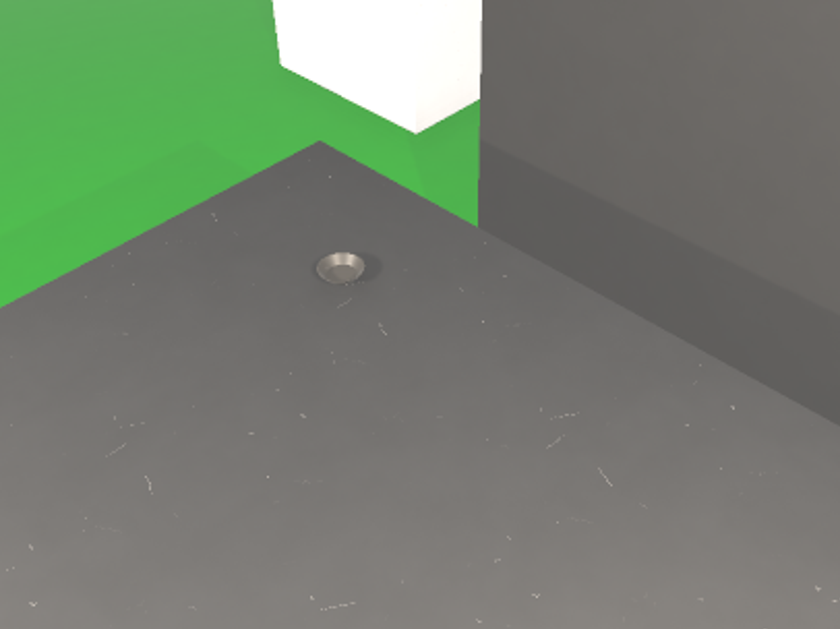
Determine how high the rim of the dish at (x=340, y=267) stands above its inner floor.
1.0 centimetres
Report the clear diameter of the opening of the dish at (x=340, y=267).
5.2 centimetres
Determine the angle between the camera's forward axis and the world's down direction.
49 deg
